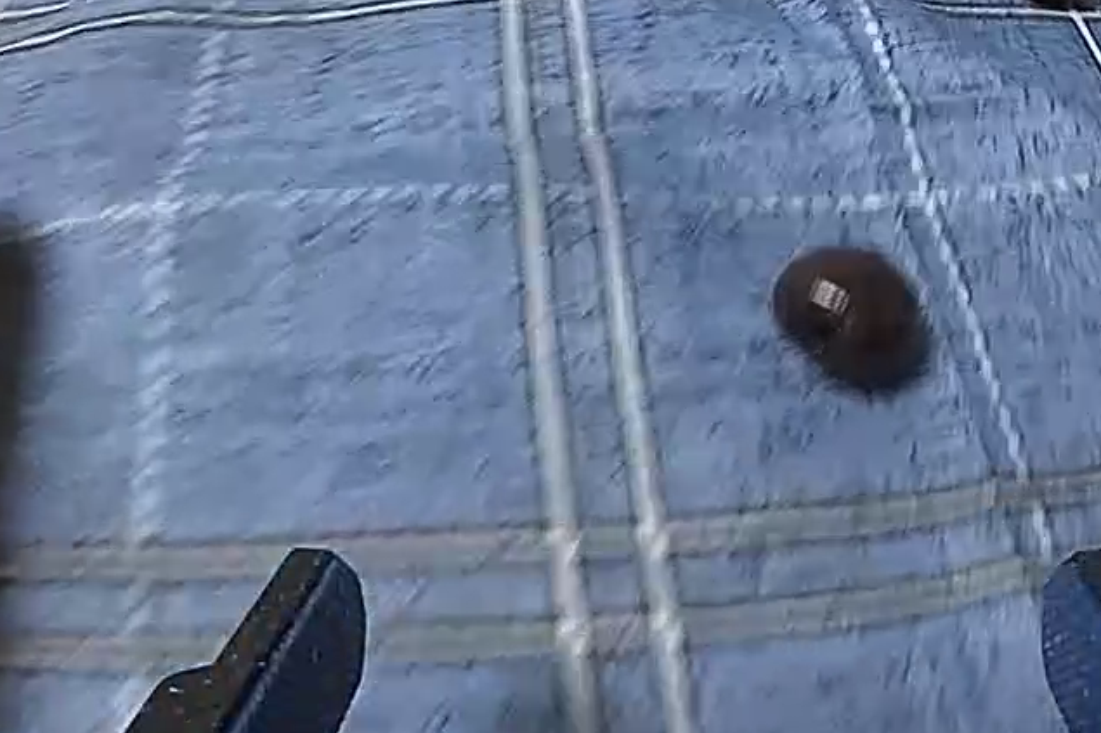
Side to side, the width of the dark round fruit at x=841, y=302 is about three centimetres.
